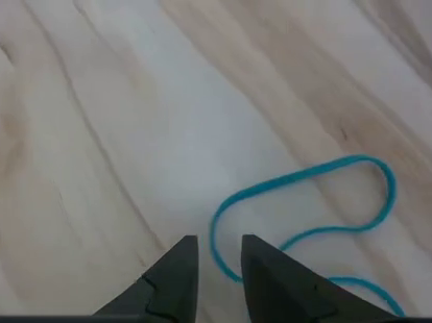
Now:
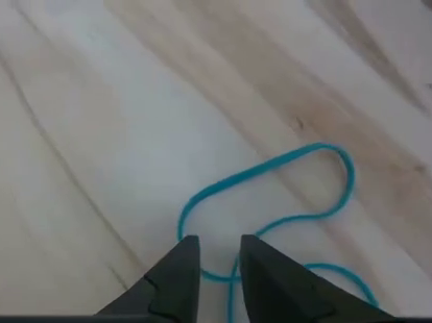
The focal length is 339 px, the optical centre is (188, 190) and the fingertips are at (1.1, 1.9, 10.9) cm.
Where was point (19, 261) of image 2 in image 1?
[53, 243]
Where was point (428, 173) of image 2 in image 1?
out of view
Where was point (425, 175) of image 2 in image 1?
out of view
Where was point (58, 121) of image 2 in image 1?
[104, 115]
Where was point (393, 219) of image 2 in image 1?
out of view
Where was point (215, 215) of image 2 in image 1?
[249, 217]
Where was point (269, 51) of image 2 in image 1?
[319, 60]
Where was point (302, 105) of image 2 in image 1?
[348, 117]
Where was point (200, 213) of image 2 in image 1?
[233, 214]
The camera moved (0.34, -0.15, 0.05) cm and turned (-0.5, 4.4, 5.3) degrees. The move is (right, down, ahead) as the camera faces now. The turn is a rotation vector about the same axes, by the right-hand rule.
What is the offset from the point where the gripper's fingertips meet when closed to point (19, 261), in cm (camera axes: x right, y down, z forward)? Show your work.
Match in image 1: (53, 243)
Lens distortion: small
Corrected for the turn = (53, 243) rotated by (0.5, -4.4, -5.3) degrees = (28, 256)
Disparity in x = 28 - 19 = 9 px, too small to triangulate
Estimated depth ~ 12.3 cm
Right of the camera = (x - centre x) * depth / focal length = (19 - 188) * 12.3 / 339 = -6.1 cm
Down from the camera = (y - centre y) * depth / focal length = (261 - 190) * 12.3 / 339 = 2.6 cm
From the fingertips = (right, down, depth) - fingertips = (-6.1, 2.6, 12.3) - (1.1, 1.9, 10.9) = (-7.2, 0.7, 1.4) cm
If I closed now, would that point be between the fingertips? no
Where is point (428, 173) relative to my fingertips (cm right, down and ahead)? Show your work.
Match in image 1: out of view, so can't triangulate
Estimated depth ~ 13.8 cm
Right of the camera = (x - centre x) * depth / focal length = (428 - 188) * 13.8 / 339 = 9.8 cm
Down from the camera = (y - centre y) * depth / focal length = (173 - 190) * 13.8 / 339 = -0.7 cm
From the fingertips = (right, down, depth) - fingertips = (9.8, -0.7, 13.8) - (1.1, 1.9, 10.9) = (8.7, -2.6, 2.9) cm
If I closed now, would that point be between the fingertips? no
